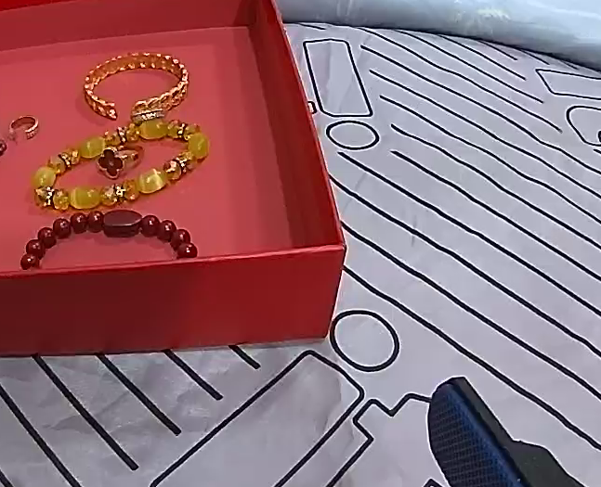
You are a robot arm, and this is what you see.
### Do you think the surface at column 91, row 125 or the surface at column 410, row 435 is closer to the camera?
Pretty sure it's the surface at column 410, row 435.

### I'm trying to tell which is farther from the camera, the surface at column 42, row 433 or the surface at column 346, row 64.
The surface at column 346, row 64 lies farther out.

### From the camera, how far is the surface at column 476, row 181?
Looks like 11 in.

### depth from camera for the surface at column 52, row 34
The depth is 13 in.

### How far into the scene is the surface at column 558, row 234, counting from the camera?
Depth: 10 in.

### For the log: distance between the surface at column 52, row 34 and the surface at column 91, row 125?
I get 4 in.

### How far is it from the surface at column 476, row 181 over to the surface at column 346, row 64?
About 4 in.

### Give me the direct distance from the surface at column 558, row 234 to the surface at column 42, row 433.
Straight line: 9 in.

